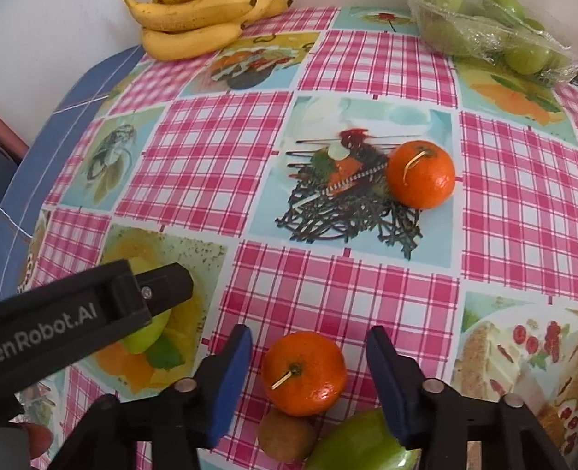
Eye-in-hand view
> Measure the spot at (306, 211) to the kiwi near (285, 434), straight line. Measure in mm. Number only.
114
> What's the camera depth reading for the spot at (429, 266) in mm? Number only.
129
> closest to cam between the spot at (445, 103) and the kiwi near (285, 434)?
kiwi near (285, 434)
> Find the distance between the spot at (306, 211) and the camera. Measure in mm. Number only.
158
> What's the depth of the tangerine near (304, 373) in this frame in mm? Number only.
99
> How far is the spot at (206, 321) from me, looking through this camera in mm? Number only.
147
> What distance is the spot at (396, 330) from the camera at in mm? Number only.
122
> Depth to the spot at (351, 455), please. Measure in mm. Number only.
79
